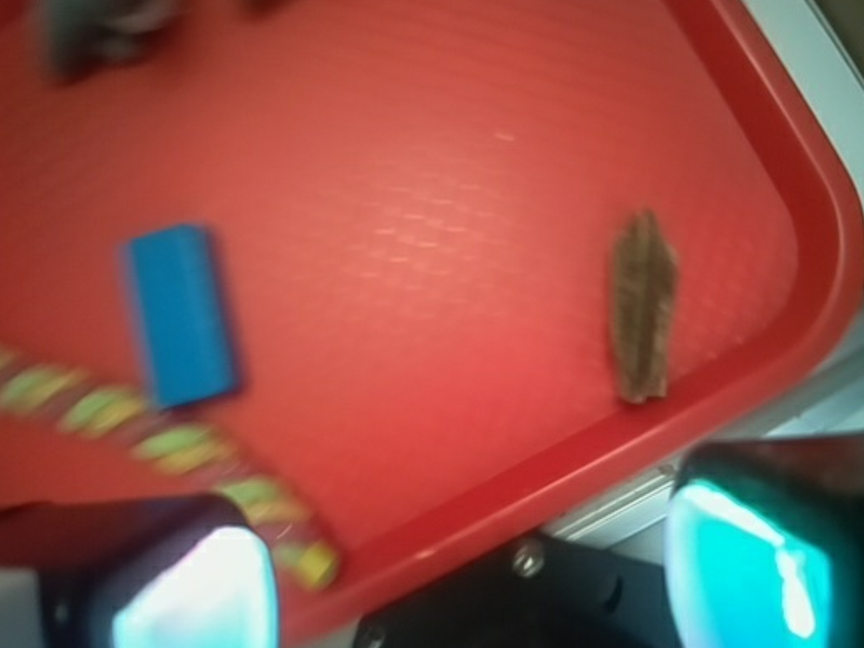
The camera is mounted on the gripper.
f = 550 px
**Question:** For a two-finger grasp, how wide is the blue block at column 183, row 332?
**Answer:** about 29mm

